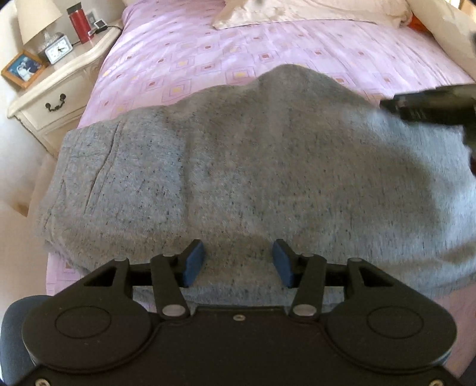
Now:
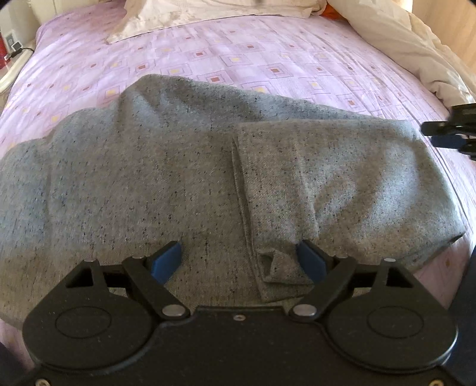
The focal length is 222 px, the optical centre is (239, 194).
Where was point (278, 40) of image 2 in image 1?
[381, 50]
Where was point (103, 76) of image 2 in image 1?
[225, 59]
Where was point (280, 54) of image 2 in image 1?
[387, 64]
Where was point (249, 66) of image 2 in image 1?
[365, 72]
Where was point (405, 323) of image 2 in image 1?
on the gripper
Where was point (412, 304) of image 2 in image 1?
on the gripper
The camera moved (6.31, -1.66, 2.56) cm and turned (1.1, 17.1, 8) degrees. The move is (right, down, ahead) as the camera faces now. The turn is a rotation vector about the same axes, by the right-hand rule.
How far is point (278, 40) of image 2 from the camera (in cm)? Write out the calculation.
Match in image 1: (381, 50)
Lens distortion: too large to triangulate
Estimated depth ≈ 32.8 cm
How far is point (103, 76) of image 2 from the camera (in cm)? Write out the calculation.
Match in image 1: (225, 59)
Lens distortion: too large to triangulate
Estimated depth ≈ 23.6 cm
